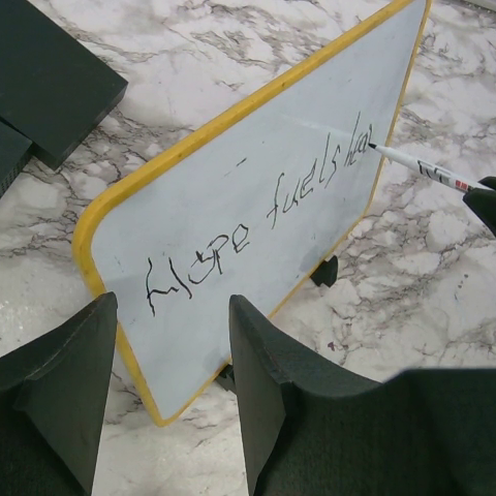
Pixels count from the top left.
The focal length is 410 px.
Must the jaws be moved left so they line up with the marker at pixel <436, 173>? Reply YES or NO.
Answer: NO
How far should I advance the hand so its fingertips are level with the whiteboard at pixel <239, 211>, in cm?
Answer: About 7.5 cm, forward only.
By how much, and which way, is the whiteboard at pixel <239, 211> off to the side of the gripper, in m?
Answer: 0.033 m right to line up with the whiteboard at pixel <239, 211>.
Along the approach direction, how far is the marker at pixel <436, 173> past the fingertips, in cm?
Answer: The marker at pixel <436, 173> is 15.1 cm ahead.
